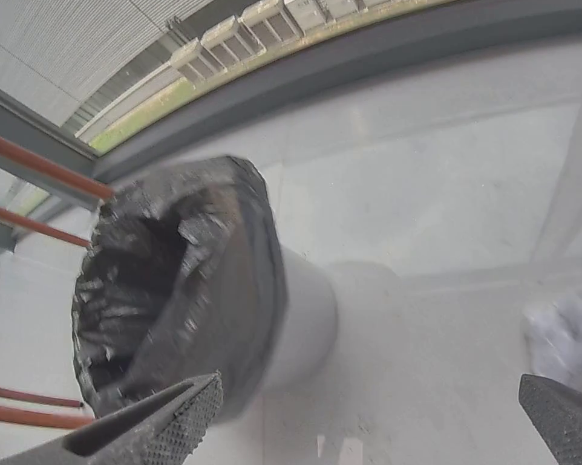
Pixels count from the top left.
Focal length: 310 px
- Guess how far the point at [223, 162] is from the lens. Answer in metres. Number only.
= 0.257
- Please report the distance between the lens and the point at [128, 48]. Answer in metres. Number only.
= 0.602
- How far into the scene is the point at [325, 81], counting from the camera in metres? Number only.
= 0.545
